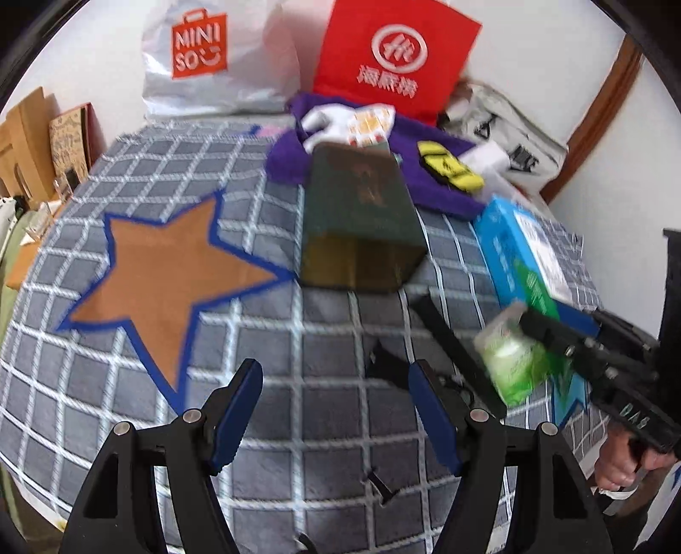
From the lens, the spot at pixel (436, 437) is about 3.0 inches away.
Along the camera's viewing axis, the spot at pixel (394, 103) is 13.5 inches out.
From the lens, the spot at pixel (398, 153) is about 13.2 inches away.
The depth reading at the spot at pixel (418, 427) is 6.3 inches.
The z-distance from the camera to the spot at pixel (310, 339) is 6.8 inches.
